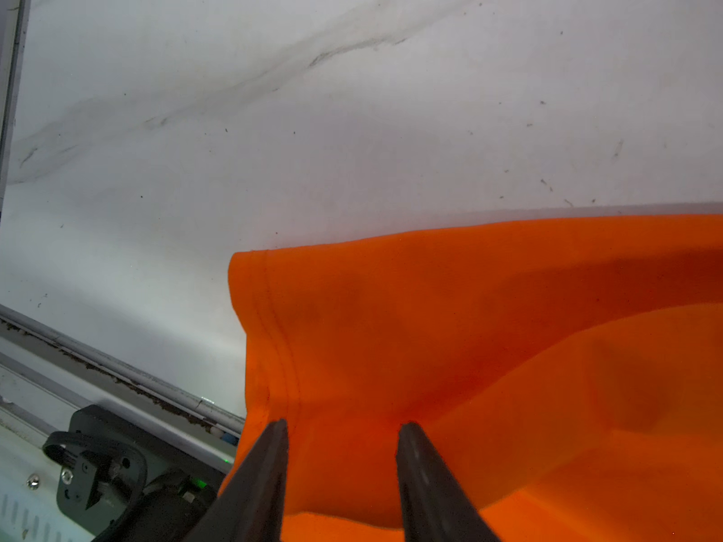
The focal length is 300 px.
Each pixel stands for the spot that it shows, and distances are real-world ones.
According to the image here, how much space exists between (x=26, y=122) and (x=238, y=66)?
0.17 meters

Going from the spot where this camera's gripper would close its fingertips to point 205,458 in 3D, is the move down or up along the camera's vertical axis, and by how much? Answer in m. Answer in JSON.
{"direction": "down", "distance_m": 0.058}

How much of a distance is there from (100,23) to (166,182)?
4.30 inches

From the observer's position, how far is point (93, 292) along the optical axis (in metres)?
0.19

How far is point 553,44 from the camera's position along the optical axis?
134mm

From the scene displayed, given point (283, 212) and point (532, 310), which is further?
point (283, 212)

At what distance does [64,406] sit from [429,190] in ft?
0.90

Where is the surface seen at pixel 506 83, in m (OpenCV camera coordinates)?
(0.064, -0.079, 0.138)

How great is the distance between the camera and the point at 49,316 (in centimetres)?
20.2

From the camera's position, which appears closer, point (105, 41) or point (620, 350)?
point (620, 350)

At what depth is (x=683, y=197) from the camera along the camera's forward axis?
0.13 meters

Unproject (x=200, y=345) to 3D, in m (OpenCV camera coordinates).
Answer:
(-0.096, 0.041, 0.177)

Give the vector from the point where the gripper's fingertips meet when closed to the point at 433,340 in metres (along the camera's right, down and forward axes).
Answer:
(0.036, -0.020, 0.042)

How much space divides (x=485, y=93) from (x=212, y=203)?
0.495 ft

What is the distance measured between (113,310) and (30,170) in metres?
0.12

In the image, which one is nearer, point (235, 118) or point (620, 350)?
point (620, 350)

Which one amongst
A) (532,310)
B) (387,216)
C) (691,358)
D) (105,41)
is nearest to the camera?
(691,358)

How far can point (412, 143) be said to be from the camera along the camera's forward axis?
148 mm

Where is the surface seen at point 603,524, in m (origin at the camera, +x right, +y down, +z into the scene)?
(0.093, 0.091, 0.122)

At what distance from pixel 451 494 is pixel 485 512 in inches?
3.75

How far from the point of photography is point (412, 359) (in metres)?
0.14

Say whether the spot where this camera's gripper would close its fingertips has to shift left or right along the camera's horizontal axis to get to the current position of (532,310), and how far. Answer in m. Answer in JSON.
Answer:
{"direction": "right", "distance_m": 0.076}

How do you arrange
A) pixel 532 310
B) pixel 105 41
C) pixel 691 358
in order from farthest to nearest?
pixel 105 41, pixel 532 310, pixel 691 358

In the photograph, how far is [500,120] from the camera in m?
0.14

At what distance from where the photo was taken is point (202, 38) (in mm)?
168

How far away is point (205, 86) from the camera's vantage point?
169 mm

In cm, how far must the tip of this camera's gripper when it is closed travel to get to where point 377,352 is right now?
4.9
